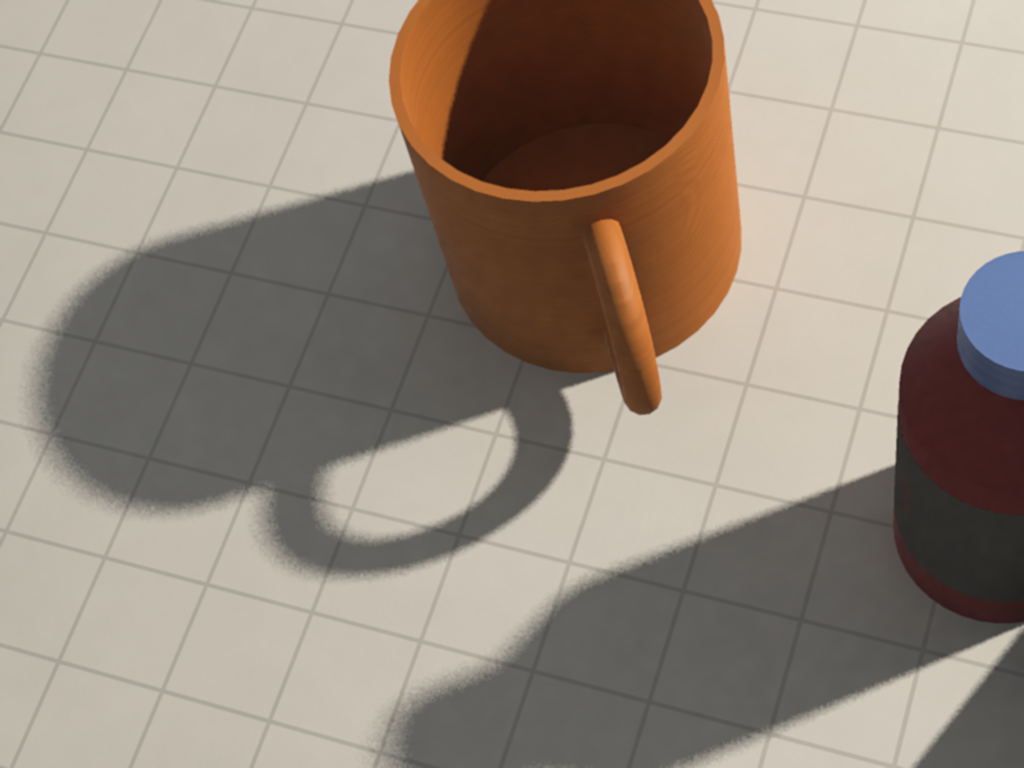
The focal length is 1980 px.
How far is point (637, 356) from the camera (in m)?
0.490
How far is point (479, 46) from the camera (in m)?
0.552
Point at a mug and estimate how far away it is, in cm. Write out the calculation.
Location: (569, 130)
Edges: (427, 207), (739, 207)
Size in the image = 739 - 427 = 312 px
Physical size ~ 8.8 cm
Depth = focal length * physical size / size in the image = 1980 * 8.8 / 312 = 55.8 cm
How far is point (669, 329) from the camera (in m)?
0.553
